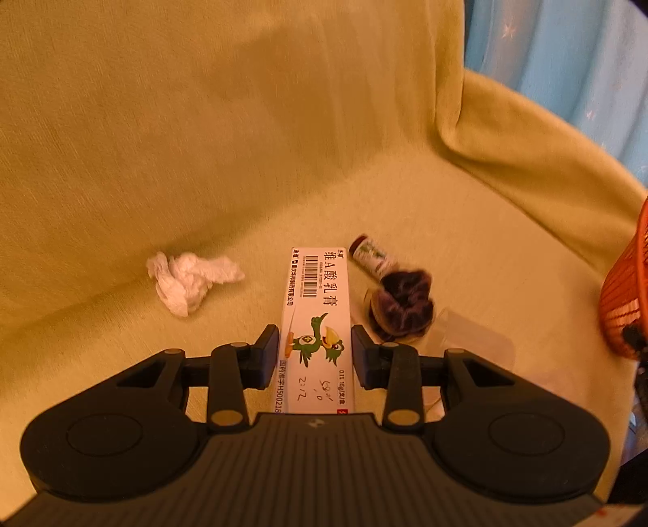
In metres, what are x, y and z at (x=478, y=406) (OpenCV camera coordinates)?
(0.036, 0.036, 0.060)

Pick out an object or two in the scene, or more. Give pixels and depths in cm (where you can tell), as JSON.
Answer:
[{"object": "white ointment box", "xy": [318, 308]}, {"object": "small vial", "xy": [371, 255], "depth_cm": 26.1}, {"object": "crumpled tissue", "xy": [186, 279], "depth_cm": 20.8}]

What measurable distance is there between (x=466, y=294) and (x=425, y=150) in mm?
290

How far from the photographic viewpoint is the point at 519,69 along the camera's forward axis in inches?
17.42

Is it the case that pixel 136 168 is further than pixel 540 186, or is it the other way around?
pixel 540 186

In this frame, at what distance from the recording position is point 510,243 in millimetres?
353

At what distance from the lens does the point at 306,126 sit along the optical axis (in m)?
0.267

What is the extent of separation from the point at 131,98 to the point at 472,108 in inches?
19.07

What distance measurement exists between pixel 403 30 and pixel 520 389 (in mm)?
369

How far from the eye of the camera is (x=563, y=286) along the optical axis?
1.038 ft

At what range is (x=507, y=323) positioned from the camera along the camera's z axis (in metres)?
0.263

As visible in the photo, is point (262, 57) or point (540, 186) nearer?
point (262, 57)

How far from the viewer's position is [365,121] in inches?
13.36

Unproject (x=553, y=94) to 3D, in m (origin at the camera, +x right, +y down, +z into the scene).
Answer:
(0.465, -0.327, 0.426)

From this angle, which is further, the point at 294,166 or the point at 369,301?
the point at 294,166

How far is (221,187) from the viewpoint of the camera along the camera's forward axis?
0.226m

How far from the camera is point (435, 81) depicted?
1.274 ft

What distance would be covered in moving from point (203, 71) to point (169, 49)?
1.19 inches
